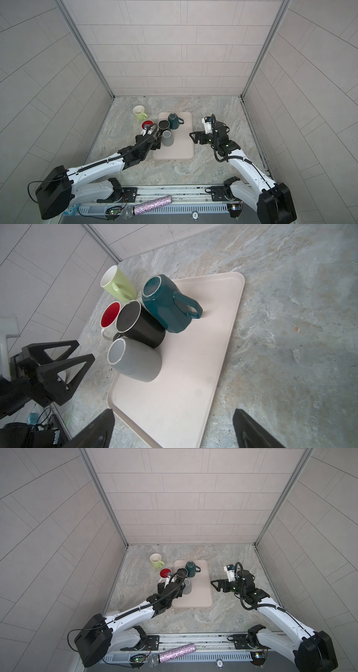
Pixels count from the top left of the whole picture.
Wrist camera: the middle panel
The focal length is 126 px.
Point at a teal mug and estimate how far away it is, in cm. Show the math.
Position in the image: (166, 305)
Opposite edges: (148, 280), (189, 324)
Apparent span = sqrt((189 - 148)^2 + (324 - 280)^2) = 60 px
Real span: about 13.1 cm
Distance from the camera = focal length * real span / apparent span = 126 * 13.1 / 60 = 27.5 cm
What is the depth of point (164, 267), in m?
0.480
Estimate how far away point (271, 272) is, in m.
0.263
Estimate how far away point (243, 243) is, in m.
0.329
